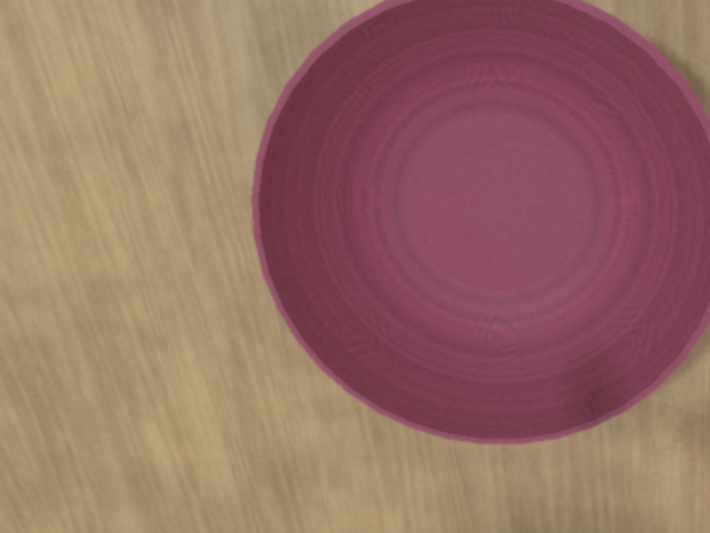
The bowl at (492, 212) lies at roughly 33 centimetres from the camera.
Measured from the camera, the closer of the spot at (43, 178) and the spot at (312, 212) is the spot at (312, 212).
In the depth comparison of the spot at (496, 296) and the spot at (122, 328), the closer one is the spot at (496, 296).
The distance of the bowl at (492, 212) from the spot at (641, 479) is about 16 centimetres.
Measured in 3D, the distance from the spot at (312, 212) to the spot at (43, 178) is 15 centimetres.
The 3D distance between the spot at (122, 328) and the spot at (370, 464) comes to 15 centimetres.
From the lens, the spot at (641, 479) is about 36 centimetres away.
